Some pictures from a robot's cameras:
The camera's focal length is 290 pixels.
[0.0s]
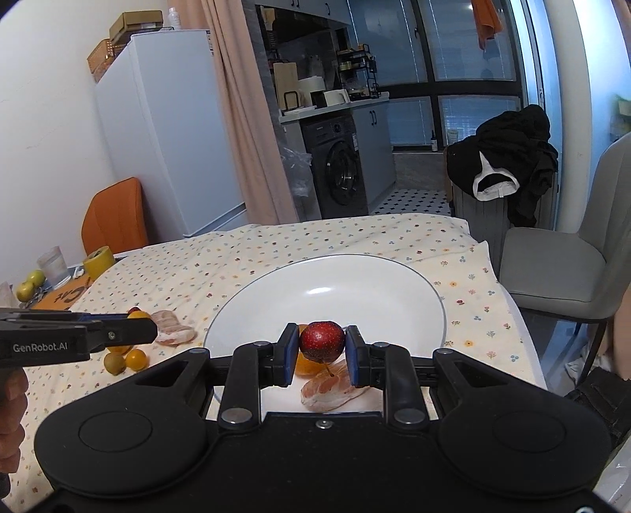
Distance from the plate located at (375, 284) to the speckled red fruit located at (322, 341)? approx. 17.2 cm
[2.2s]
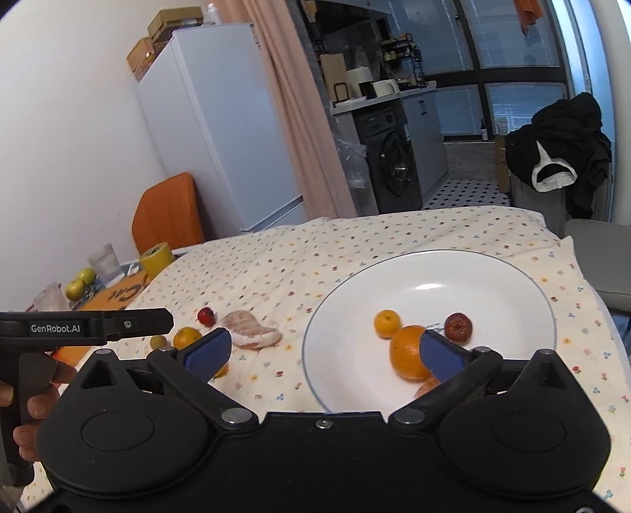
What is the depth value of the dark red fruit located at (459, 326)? approx. 21.4 cm
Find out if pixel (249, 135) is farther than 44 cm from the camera yes
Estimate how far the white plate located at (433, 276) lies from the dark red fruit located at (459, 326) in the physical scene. approx. 7.8 cm
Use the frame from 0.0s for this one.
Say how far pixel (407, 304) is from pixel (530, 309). approx. 66.1 cm
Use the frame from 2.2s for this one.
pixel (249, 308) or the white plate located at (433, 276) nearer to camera the white plate located at (433, 276)
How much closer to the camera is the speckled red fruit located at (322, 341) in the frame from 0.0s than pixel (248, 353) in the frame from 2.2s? 16.9 cm
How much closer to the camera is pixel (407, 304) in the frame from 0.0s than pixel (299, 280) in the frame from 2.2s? 12.8 cm
